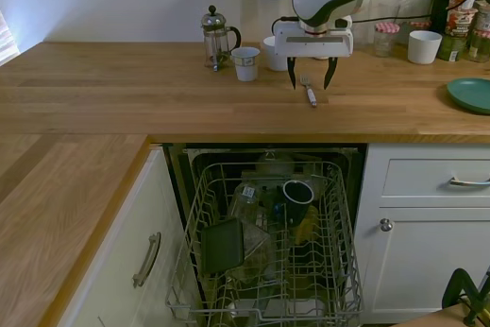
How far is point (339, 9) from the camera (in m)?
0.755
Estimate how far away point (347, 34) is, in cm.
91.3
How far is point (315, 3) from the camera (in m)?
0.722
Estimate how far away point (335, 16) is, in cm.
76.7
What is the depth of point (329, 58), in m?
0.969
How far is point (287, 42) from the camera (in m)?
0.931
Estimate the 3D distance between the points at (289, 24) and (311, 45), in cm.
7.5
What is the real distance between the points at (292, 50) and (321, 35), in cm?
8.3
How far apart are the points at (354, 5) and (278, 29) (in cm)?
20.9
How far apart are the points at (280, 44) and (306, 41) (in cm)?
6.4
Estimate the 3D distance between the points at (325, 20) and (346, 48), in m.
0.207
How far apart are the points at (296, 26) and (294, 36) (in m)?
0.023
